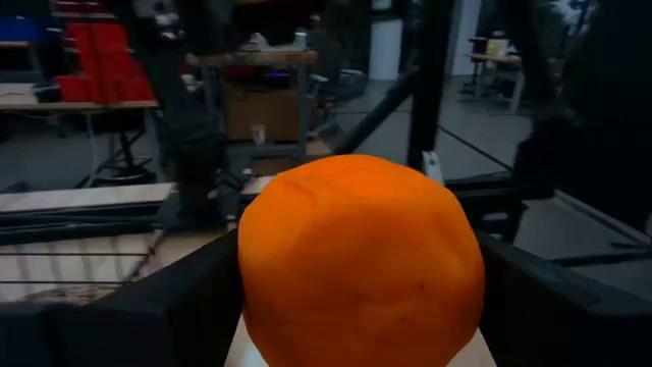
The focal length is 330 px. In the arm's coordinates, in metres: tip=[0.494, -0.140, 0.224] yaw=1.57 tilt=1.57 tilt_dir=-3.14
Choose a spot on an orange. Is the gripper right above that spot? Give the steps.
Orange: at (359, 259)
Going straight down, the gripper lands at: (358, 244)
Gap right in the image ≈ -0.002 m
Gap up in the image ≈ -0.026 m
Image right, in the arm's axes = (cos(yaw), sin(yaw)) = (cos(1.57), sin(1.57)) = (0.001, 1.000)
Image up, in the arm's axes = (-sin(yaw), cos(yaw)) = (-1.000, 0.001)
Move = gap right × image right + gap up × image up = -0.002 × (0.001, 1.000) + (-0.026) × (-1.000, 0.001) = (0.026, -0.002) m
Goal = tip + move = (0.494, -0.140) + (0.026, -0.002) = (0.520, -0.142) m
Length of the move = √(0.026² + (-0.002)²) = 0.026 m
Lined up (within 0.02 m)? 0.026 ≥ 0.02, so no
